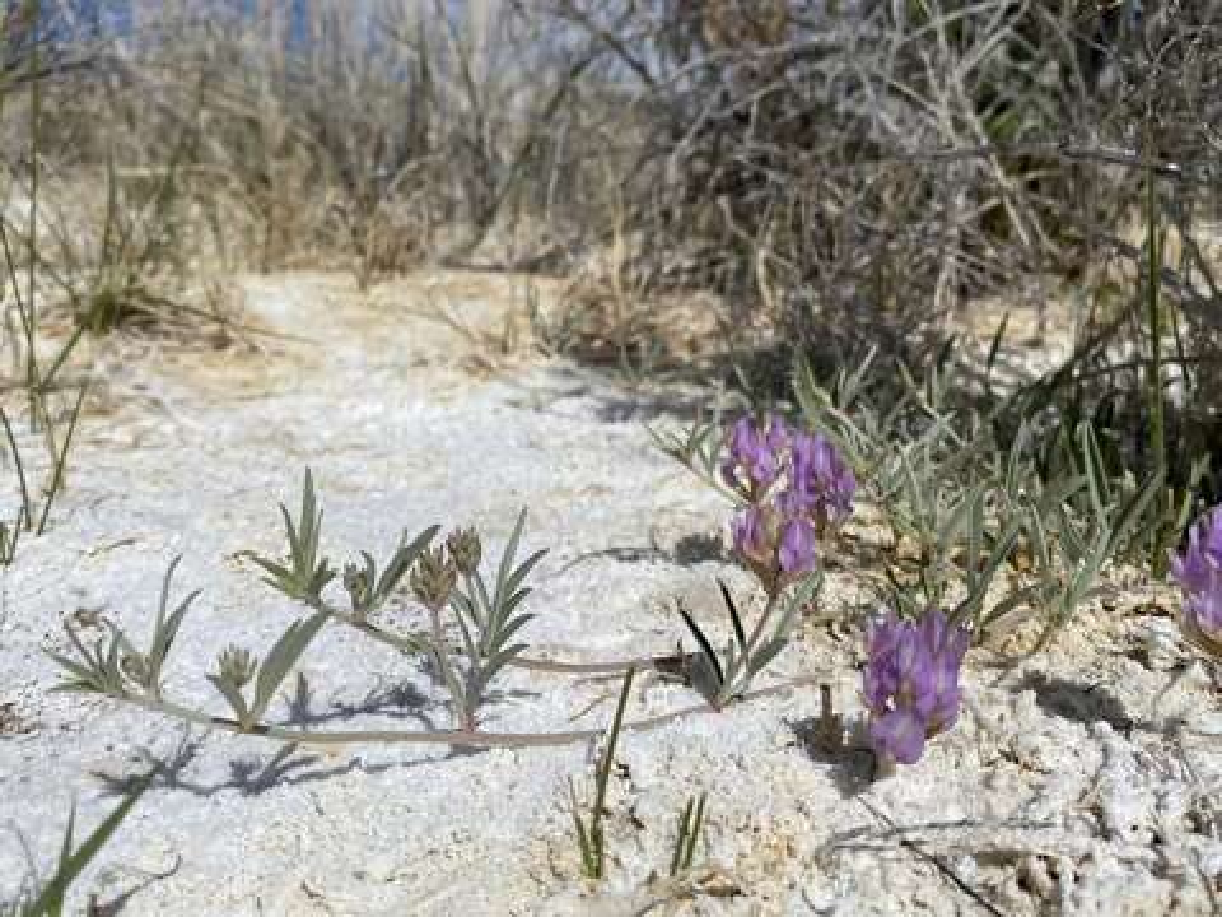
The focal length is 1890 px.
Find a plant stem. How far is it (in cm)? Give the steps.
Position in the image: (436, 732)
Edge pixels: (110, 696), (823, 676)
Size in the image = √((823 − 110)² + (696 − 676)²) = 713 px
True size ≈ 15.1 cm
Distance = focal length × true size / size in the image = 1890 × 15.1 / 713 = 40.0 cm
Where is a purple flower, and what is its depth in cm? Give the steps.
Position in the image: (912, 681)
Edge pixels: (897, 760), (927, 612)
Size in the image = √((927 − 897)² + (760 − 612)²) = 151 px
True size ≈ 3.1 cm
Distance = focal length × true size / size in the image = 1890 × 3.1 / 151 = 38.8 cm
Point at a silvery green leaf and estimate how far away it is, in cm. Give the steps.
Position in the image: (283, 658)
Edge pixels: (253, 711), (316, 612)
Size in the image = √((316 − 253)² + (711 − 612)²) = 117 px
True size ≈ 2.3 cm
Distance = focal length × true size / size in the image = 1890 × 2.3 / 117 = 37.2 cm
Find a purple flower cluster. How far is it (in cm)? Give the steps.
Position in the image: (782, 497)
Edge pixels: (782, 421), (787, 584)
Size in the image = √((787 − 782)² + (584 − 421)²) = 163 px
True size ≈ 3.9 cm
Distance = focal length × true size / size in the image = 1890 × 3.9 / 163 = 45.2 cm
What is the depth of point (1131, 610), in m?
0.446
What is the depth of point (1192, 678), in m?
0.419
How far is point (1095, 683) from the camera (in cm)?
42.1
